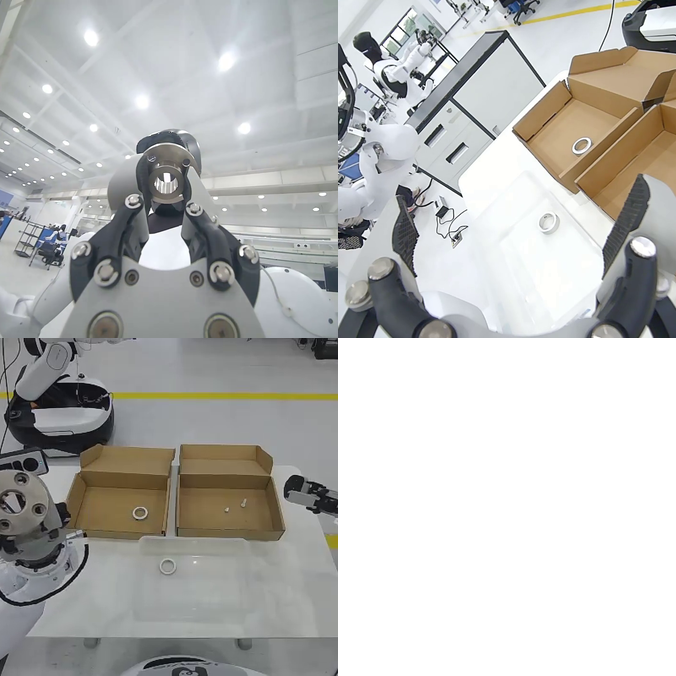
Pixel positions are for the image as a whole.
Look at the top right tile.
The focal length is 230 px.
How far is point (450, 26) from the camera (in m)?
4.860
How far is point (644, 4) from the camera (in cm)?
140.4
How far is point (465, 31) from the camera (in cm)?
454.2
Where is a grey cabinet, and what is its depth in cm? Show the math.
Pixel: (478, 98)
Edges: (422, 171), (519, 48)
Apparent size = √((519 - 422)² + (171 - 48)²) = 157 px
Real size ≈ 69.3 cm
Distance from the camera = focal length · real size / apparent size = 230 · 69.3 / 157 = 101.5 cm
